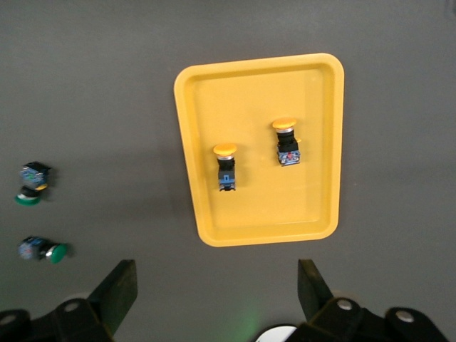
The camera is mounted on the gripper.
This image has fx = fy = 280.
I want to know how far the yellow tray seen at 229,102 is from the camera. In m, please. 0.469
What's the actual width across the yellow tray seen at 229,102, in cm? 26.5
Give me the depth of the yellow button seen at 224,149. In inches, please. 18.4
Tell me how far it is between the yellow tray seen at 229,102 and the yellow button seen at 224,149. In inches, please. 3.2
